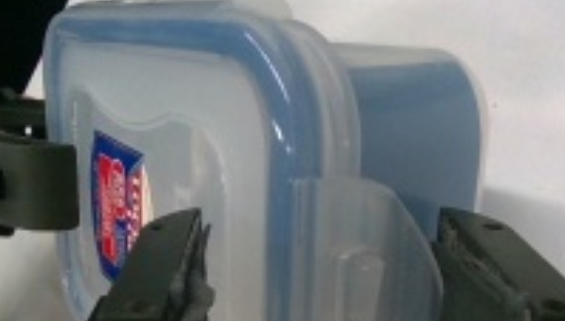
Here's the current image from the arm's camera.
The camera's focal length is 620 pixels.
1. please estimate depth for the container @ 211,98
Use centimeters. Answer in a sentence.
The camera is separated from the container @ 211,98 by 9.3 cm.
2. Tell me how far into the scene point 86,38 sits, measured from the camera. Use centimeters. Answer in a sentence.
In camera coordinates, point 86,38 has a depth of 15.4 cm.
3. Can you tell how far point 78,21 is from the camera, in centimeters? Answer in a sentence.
The distance between the lens and point 78,21 is 16.0 cm.
